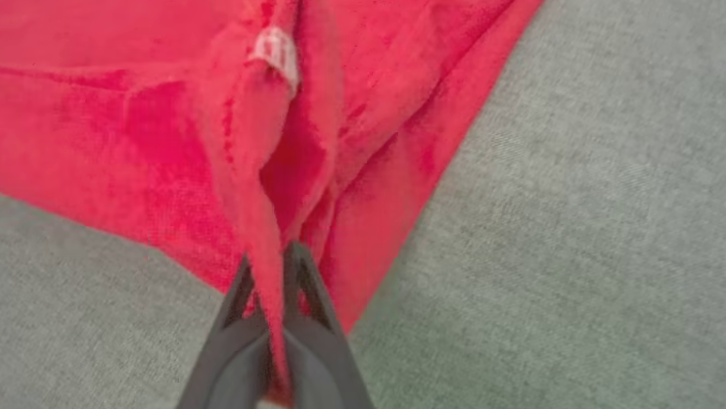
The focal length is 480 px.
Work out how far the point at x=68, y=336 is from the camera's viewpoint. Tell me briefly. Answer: 16.1cm or so.
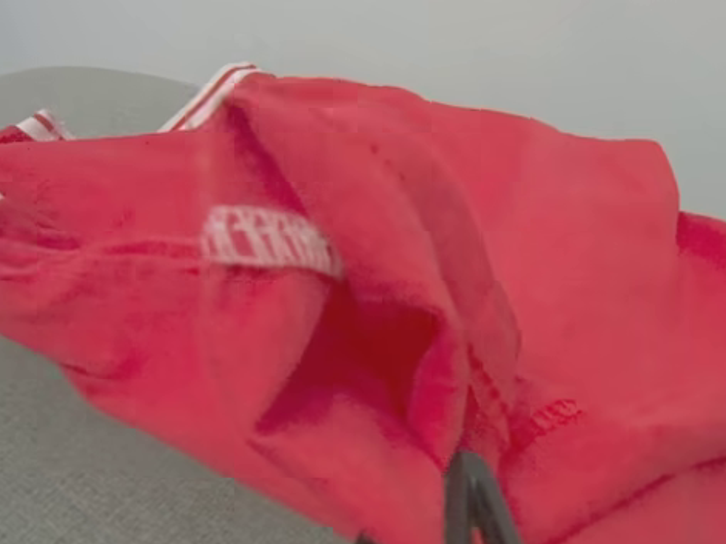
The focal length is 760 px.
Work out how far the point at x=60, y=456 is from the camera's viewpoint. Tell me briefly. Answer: 25.1cm or so.
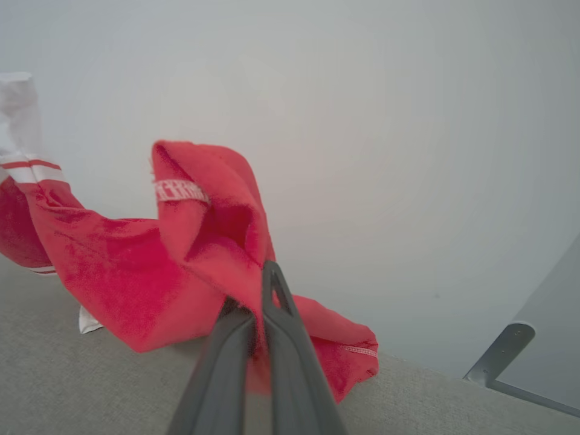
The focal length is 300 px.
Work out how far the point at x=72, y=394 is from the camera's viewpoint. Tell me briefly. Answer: 23.4cm or so.
